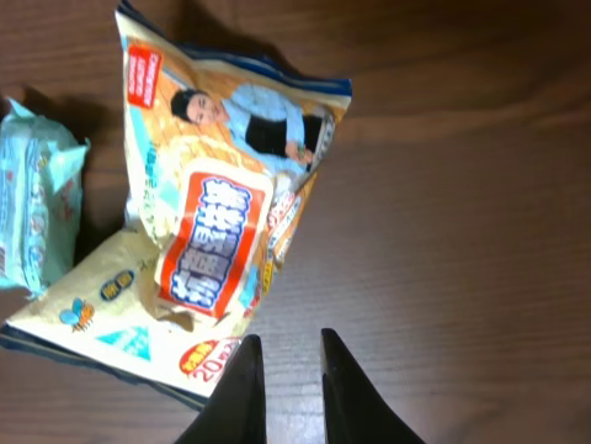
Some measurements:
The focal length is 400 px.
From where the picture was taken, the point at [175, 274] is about 0.210 metres away.
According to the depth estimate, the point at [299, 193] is 0.227 metres from the camera.
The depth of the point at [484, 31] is 0.238 metres.
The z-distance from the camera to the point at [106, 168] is 0.258 metres.
